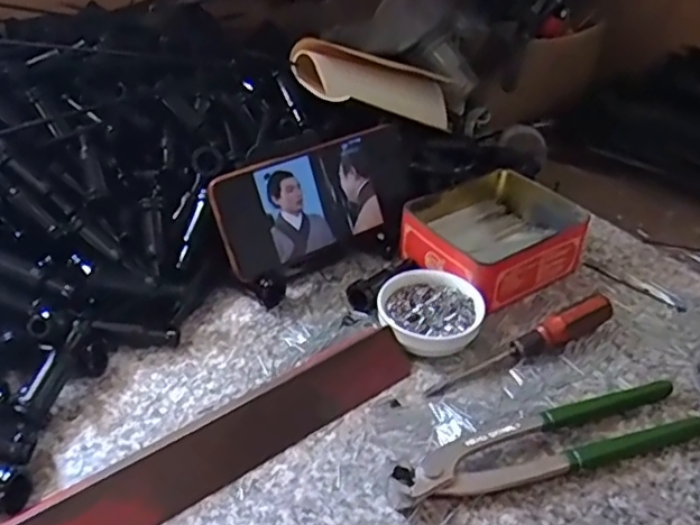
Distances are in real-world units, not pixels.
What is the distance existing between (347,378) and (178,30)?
370 mm

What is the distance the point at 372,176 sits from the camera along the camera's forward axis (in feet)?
1.727

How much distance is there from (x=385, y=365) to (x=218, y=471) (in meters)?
0.131

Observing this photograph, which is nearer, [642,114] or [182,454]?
[182,454]

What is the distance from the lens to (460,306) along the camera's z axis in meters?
0.460

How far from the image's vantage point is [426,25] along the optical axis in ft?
2.481

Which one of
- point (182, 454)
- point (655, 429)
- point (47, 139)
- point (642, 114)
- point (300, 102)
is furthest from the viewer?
point (642, 114)

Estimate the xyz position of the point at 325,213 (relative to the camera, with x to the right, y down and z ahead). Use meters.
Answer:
(-0.019, -0.038, 0.505)

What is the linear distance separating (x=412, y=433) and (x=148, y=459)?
0.505ft

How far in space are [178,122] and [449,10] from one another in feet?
1.263

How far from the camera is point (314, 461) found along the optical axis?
37.9cm

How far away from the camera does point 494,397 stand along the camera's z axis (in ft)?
1.381

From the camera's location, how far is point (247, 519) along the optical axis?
0.347 metres

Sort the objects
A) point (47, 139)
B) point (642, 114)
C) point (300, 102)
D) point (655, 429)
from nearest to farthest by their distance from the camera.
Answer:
point (655, 429), point (47, 139), point (300, 102), point (642, 114)

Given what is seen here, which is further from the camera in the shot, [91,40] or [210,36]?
[210,36]

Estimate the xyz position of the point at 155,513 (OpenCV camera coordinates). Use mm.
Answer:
(-103, 133, 344)

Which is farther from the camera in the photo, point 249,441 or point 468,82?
point 468,82

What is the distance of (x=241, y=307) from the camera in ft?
1.596

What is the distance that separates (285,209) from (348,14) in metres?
0.290

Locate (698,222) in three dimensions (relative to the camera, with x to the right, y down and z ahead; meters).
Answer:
(0.348, -0.040, 0.649)

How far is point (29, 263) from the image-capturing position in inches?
16.97

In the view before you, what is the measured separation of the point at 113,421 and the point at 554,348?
0.972 feet

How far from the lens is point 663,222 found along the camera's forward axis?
25.39 inches
